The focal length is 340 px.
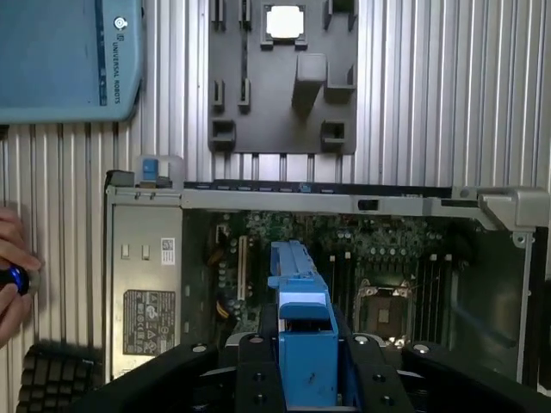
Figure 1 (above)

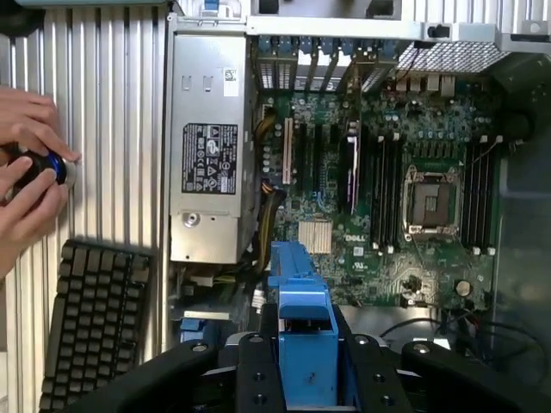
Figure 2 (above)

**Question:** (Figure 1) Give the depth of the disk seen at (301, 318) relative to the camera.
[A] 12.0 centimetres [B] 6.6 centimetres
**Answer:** A

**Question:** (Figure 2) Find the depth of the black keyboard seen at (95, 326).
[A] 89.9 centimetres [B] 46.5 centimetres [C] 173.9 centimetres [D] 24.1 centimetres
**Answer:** B

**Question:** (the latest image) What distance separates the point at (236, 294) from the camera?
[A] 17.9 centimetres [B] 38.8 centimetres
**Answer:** B

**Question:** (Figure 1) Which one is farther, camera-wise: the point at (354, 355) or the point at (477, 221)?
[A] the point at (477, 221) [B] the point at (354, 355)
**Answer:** A

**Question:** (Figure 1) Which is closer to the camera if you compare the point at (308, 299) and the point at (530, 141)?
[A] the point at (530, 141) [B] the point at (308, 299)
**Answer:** B

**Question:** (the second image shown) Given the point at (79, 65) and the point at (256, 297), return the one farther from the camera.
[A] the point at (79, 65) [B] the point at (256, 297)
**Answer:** A

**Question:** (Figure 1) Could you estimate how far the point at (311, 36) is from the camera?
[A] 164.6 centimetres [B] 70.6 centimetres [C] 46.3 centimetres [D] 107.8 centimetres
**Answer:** C

